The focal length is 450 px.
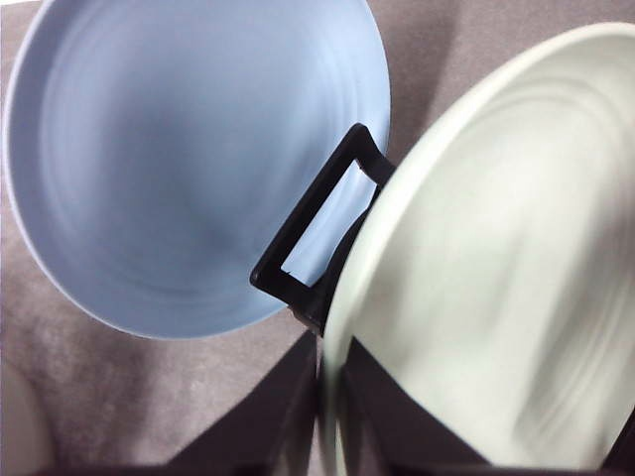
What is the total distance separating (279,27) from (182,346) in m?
0.220

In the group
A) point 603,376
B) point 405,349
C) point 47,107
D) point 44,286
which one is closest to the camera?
point 405,349

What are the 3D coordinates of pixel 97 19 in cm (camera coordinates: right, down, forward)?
(-9.0, -8.6, 17.7)

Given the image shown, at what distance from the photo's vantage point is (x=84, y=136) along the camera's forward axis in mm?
194

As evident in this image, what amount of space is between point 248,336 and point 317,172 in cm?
12.3

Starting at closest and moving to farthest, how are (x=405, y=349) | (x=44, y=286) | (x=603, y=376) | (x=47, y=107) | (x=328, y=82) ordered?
1. (x=405, y=349)
2. (x=47, y=107)
3. (x=603, y=376)
4. (x=328, y=82)
5. (x=44, y=286)

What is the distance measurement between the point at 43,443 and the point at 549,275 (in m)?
0.343

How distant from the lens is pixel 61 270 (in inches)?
7.70

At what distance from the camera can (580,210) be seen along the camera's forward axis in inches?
6.87

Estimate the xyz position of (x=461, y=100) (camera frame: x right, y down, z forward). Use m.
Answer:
(0.032, -0.032, 0.107)

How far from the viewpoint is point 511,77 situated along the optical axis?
0.109 metres

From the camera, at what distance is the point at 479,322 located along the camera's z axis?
0.545ft

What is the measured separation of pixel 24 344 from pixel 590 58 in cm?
42.1

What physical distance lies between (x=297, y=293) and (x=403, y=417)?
5.04 inches

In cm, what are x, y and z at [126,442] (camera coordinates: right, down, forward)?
(-13.6, 14.1, 30.8)

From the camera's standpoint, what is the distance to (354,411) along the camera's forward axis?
0.087 metres

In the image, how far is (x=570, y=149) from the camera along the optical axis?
0.521 feet

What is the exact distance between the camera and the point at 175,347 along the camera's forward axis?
320 millimetres

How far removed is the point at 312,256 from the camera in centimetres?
28.1

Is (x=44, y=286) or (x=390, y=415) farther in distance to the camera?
(x=44, y=286)

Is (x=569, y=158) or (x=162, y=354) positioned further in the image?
(x=162, y=354)

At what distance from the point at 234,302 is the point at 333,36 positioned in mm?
161

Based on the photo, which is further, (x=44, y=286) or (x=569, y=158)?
(x=44, y=286)
